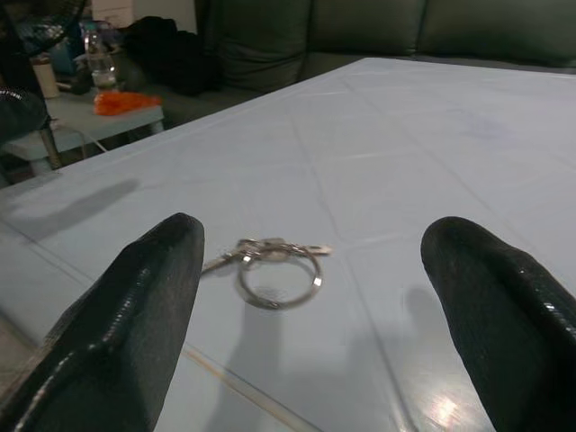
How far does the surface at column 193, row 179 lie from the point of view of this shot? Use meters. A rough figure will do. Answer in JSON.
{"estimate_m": 0.28}
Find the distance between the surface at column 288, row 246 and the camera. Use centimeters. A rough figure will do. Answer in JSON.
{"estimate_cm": 20}
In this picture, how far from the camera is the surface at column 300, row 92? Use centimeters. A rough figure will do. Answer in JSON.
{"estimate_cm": 52}
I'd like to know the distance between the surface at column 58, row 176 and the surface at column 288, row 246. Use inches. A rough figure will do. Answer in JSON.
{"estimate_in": 8}
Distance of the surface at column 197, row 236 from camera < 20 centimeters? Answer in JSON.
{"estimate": true}
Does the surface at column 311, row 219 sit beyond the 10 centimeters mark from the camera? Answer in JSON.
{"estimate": true}
